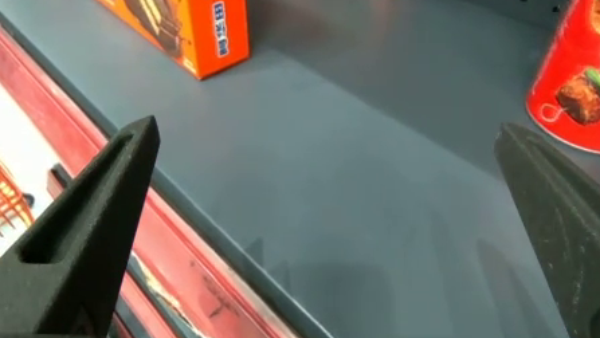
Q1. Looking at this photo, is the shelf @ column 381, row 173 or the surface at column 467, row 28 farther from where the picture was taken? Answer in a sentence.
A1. For the shelf @ column 381, row 173 versus the surface at column 467, row 28, the deeper object is the surface at column 467, row 28.

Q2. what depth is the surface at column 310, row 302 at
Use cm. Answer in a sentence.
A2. From where the picture was taken, the surface at column 310, row 302 is about 18.9 cm away.

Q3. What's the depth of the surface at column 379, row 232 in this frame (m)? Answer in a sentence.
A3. The camera is separated from the surface at column 379, row 232 by 0.211 m.

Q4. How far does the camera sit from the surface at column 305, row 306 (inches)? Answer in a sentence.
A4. The distance from the camera to the surface at column 305, row 306 is 7.4 in.

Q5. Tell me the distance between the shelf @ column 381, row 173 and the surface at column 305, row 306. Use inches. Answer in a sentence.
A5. The direct distance between the shelf @ column 381, row 173 and the surface at column 305, row 306 works out to 3.3 in.

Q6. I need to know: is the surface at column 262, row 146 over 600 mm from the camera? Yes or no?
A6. No.

